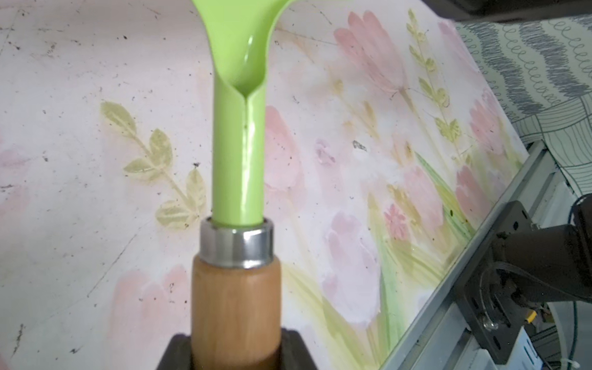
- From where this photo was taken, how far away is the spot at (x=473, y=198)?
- 0.429m
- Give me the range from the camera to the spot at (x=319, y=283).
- 0.253m
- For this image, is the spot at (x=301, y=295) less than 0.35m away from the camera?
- Yes
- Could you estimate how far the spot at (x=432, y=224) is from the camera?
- 0.363m
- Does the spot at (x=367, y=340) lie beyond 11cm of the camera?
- Yes
